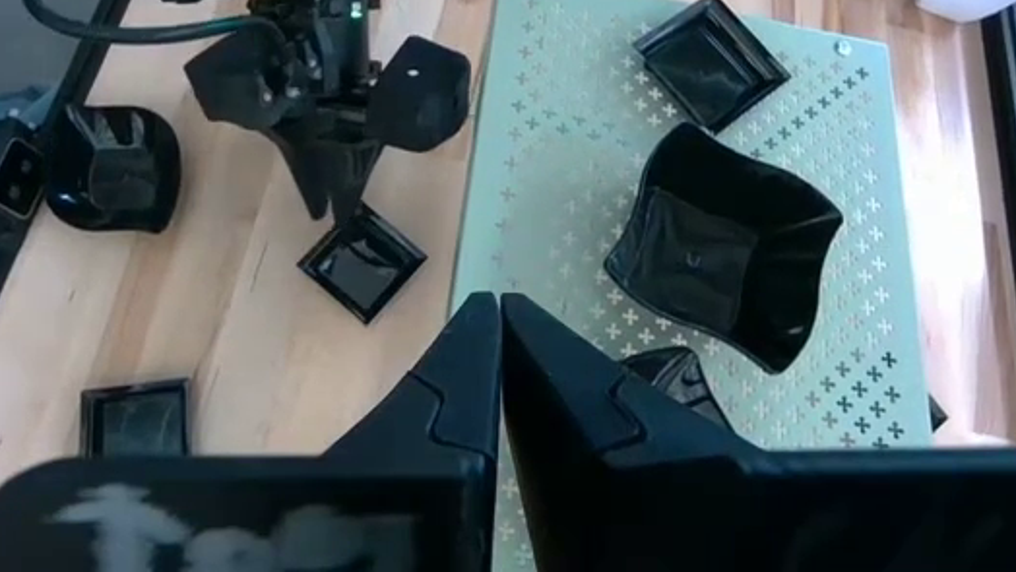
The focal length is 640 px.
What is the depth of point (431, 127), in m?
0.32
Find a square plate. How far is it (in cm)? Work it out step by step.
Position in the image: (712, 59)
Endpoints: (671, 20), (750, 108)
Apparent span = sqrt((750 - 671)**2 + (108 - 20)**2) = 118 px
Physical span ~ 6.1 cm
Depth = focal length * physical span / apparent span = 640 * 6.1 / 118 = 33.1 cm
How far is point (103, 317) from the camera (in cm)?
40.0
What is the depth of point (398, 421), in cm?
6.3
